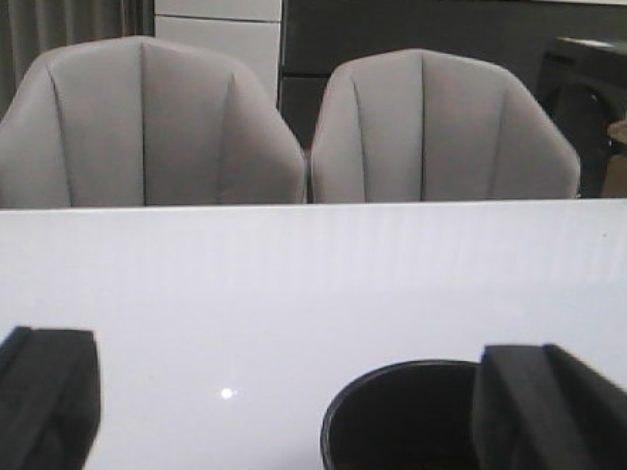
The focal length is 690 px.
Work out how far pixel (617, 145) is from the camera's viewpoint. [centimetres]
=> around 192.9 cm
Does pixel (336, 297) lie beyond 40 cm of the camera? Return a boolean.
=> true
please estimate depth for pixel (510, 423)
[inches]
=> around 3.8 in
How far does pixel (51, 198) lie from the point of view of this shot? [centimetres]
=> around 105.7 cm
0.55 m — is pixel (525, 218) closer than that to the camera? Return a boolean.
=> false
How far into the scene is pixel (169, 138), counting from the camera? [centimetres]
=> around 115.1 cm
